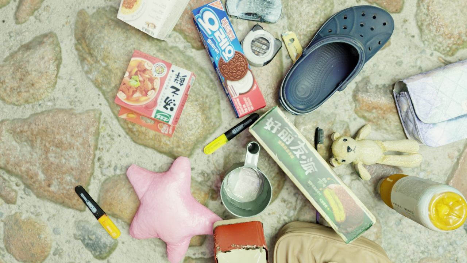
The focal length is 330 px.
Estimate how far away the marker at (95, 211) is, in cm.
63.0
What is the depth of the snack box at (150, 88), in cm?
61.0
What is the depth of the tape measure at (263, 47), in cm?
61.5
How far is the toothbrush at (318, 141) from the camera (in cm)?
63.2
